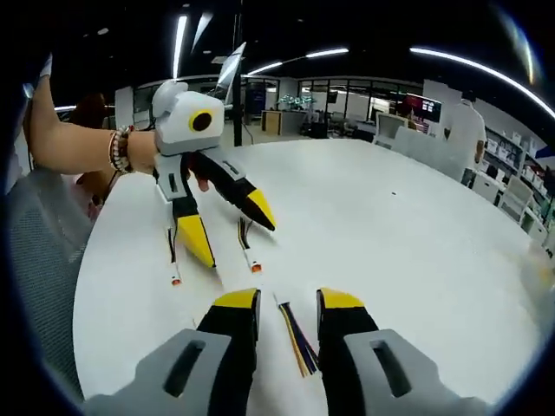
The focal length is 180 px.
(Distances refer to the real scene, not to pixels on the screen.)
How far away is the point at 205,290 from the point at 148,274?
0.076 m

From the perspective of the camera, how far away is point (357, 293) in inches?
6.23

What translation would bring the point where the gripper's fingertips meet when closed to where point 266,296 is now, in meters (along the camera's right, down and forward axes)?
(-0.027, 0.024, 0.028)

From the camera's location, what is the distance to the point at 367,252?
0.208 metres

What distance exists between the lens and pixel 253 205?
202mm

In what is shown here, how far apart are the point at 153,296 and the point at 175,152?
0.156 meters

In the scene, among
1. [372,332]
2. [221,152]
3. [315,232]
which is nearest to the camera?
[372,332]

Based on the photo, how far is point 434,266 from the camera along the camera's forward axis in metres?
0.179

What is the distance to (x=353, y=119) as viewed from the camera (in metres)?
4.391

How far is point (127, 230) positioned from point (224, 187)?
0.607 feet

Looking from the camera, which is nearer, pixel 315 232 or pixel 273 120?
pixel 315 232

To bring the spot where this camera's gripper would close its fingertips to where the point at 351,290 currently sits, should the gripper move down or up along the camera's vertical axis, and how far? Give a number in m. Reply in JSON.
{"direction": "down", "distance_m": 0.024}

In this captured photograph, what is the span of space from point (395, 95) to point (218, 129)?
19.009 feet

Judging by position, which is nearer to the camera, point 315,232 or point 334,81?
point 315,232

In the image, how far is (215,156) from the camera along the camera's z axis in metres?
0.205

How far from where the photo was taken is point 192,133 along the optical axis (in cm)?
16.5

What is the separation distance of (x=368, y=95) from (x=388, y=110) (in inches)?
30.87

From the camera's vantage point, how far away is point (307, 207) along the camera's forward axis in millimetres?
291

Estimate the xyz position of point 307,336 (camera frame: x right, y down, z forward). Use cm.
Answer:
(1.9, 10.2, 12.2)

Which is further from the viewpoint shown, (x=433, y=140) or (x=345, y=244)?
(x=433, y=140)

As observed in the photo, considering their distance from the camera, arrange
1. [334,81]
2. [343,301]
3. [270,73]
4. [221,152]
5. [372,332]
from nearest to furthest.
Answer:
[372,332], [343,301], [221,152], [334,81], [270,73]

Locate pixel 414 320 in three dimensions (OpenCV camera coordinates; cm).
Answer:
(12.9, 10.8, 12.2)

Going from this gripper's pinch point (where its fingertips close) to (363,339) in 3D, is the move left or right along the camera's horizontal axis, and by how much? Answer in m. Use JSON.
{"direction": "right", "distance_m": 0.020}

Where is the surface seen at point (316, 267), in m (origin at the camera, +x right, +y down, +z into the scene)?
(0.034, 0.061, 0.188)

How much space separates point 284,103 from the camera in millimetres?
5093

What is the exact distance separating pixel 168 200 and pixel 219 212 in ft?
0.380

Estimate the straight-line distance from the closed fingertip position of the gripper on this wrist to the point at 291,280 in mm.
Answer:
47
